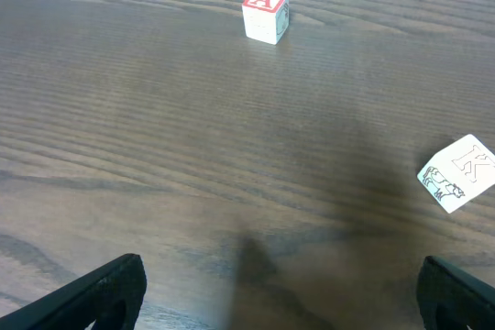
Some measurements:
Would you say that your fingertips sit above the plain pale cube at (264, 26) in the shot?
no
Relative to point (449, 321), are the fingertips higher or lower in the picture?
higher
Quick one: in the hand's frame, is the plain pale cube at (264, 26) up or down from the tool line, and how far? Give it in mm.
68 mm up
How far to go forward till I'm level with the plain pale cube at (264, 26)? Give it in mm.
about 202 mm
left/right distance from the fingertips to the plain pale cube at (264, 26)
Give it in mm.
11 mm left
